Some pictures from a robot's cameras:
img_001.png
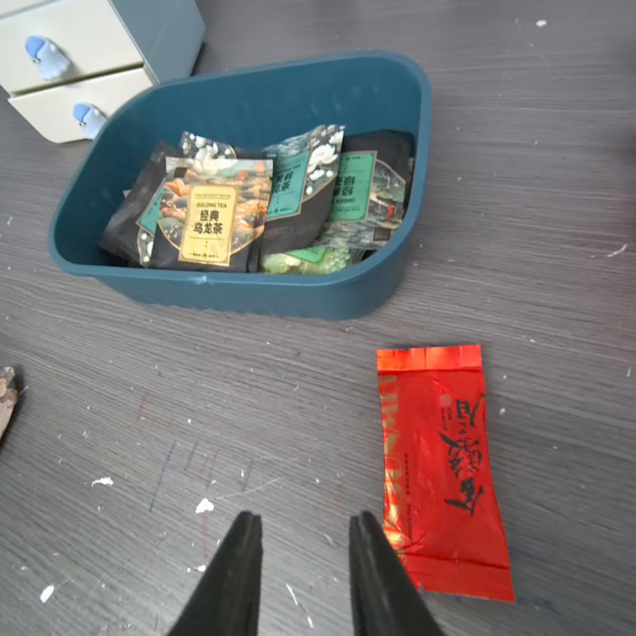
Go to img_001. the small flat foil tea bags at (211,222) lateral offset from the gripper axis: left 68 mm
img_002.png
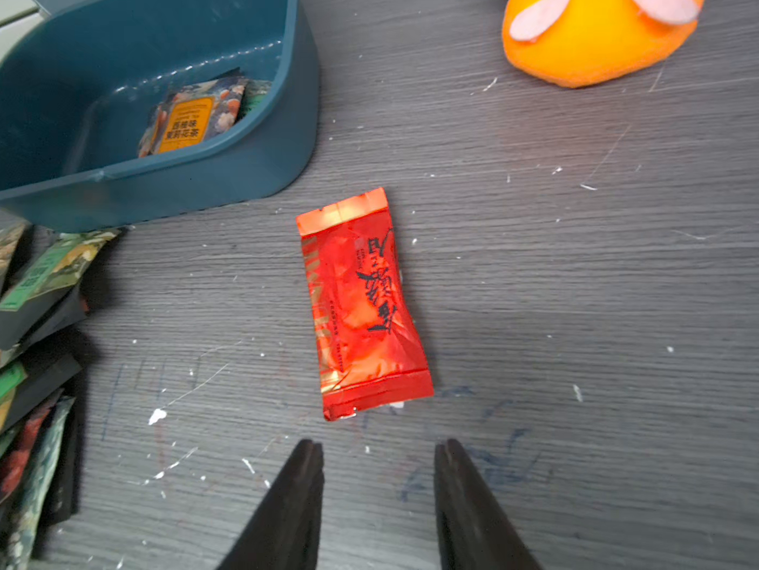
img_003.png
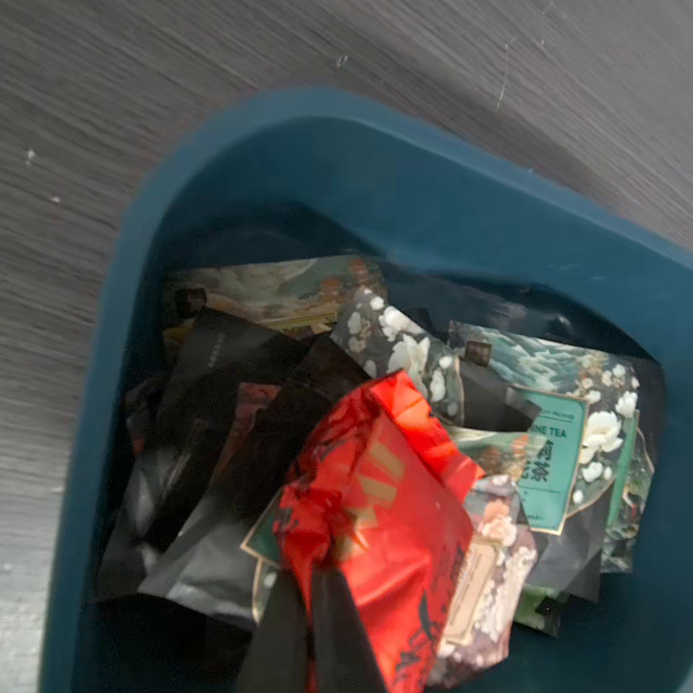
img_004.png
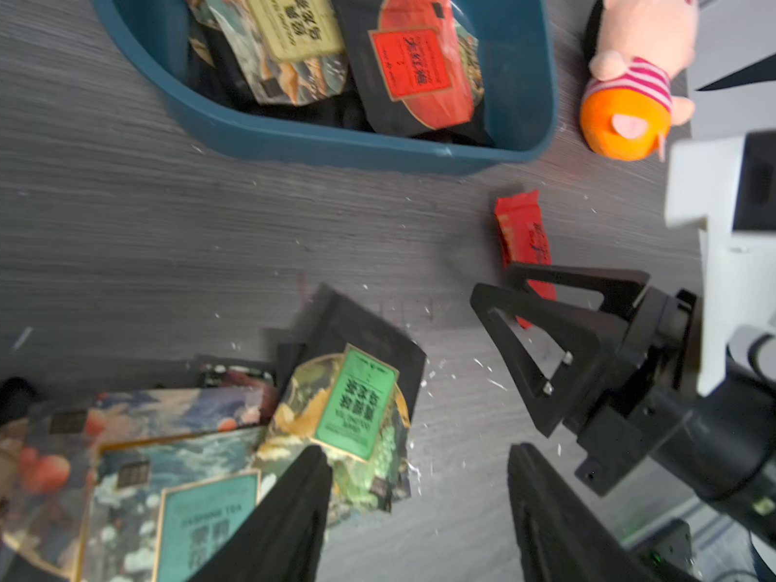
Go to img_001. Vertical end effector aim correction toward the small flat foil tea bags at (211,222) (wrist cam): up
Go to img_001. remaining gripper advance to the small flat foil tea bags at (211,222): 173 mm
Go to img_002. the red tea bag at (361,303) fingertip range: 91 mm
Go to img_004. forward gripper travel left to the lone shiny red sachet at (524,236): 206 mm
